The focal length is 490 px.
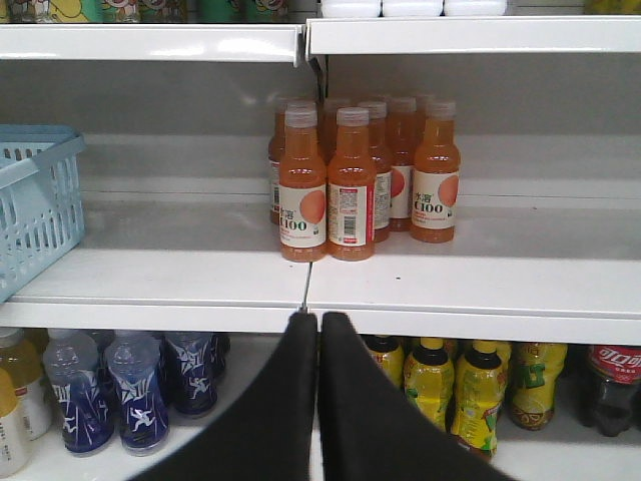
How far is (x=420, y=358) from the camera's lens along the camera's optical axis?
67.2 cm

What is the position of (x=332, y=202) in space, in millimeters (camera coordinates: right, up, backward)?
(19, 29, -646)

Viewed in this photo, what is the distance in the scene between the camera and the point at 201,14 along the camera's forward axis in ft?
2.39

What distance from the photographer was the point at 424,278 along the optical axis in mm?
621

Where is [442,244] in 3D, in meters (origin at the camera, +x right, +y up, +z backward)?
(0.180, -0.027, -0.715)

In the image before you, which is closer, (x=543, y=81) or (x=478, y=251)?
(x=478, y=251)

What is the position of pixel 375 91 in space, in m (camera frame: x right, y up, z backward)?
(0.095, 0.221, -0.821)

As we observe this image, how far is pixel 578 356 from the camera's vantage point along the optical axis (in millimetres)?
816

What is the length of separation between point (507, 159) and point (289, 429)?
84.1 cm

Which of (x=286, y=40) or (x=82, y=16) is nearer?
(x=286, y=40)

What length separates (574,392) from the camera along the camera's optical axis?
2.750 feet

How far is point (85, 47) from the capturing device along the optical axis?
0.46 metres

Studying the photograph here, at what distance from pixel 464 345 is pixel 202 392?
16.42 inches

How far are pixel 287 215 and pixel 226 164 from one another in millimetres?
267

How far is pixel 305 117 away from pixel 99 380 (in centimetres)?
48.6

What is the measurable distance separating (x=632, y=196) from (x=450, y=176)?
1.231ft

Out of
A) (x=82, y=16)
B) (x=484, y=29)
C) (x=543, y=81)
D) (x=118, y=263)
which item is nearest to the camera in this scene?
(x=484, y=29)

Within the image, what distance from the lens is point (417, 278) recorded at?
24.47 inches

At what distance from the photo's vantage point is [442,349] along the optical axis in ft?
2.19

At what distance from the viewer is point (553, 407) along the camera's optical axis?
0.77 meters

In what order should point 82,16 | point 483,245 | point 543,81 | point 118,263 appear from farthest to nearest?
point 543,81 → point 483,245 → point 118,263 → point 82,16

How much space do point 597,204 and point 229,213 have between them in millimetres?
618

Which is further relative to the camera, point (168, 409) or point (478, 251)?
point (168, 409)
